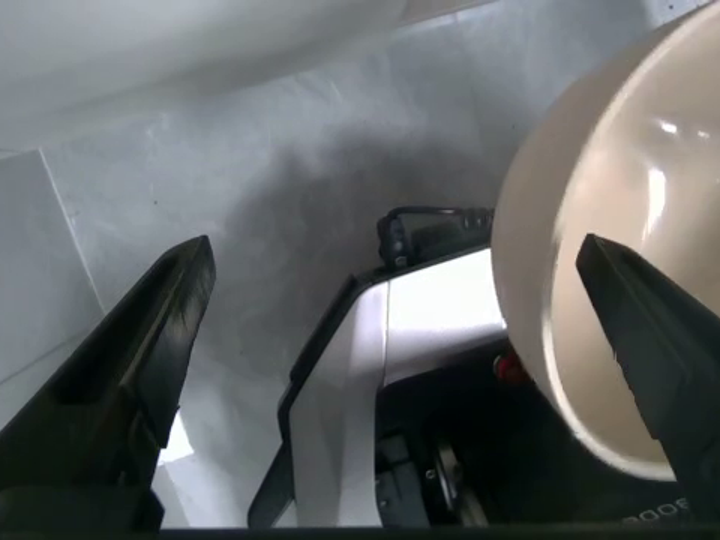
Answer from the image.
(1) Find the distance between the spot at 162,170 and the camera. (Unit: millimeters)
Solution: 613 millimeters
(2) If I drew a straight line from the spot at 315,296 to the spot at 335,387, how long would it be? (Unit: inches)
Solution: 9.6 inches
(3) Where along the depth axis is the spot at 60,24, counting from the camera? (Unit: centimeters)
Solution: 27.6 centimeters
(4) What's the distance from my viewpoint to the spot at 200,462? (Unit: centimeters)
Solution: 71.6 centimeters
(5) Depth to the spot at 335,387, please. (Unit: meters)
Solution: 0.442 meters
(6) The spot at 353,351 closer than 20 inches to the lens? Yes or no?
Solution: yes
